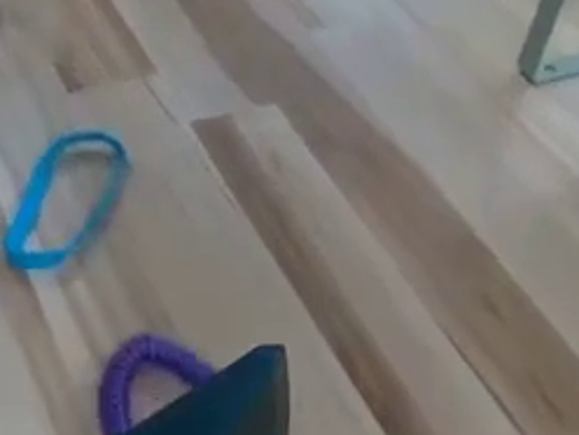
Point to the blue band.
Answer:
(68, 192)

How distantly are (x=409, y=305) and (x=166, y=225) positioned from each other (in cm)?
10.6

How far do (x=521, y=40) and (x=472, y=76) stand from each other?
0.177ft

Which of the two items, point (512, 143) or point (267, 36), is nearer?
point (512, 143)

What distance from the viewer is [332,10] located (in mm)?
444

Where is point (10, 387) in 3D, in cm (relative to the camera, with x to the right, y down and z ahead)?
(-9.3, 5.8, 26.9)

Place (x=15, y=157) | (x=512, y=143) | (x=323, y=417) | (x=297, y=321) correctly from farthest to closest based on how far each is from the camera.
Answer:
(x=512, y=143), (x=15, y=157), (x=297, y=321), (x=323, y=417)

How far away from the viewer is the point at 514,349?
291mm

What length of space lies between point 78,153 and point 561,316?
0.221 meters

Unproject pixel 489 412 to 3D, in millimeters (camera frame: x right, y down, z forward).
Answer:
(75, 73, 271)

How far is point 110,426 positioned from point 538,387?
0.510ft

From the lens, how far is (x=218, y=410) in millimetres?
83

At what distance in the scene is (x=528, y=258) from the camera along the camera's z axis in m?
0.324

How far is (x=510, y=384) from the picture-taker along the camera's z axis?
0.918 ft

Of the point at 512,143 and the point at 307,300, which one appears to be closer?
the point at 307,300

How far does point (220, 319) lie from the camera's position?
0.963 feet

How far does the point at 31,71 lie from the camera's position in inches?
15.07

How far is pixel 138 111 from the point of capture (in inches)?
14.55
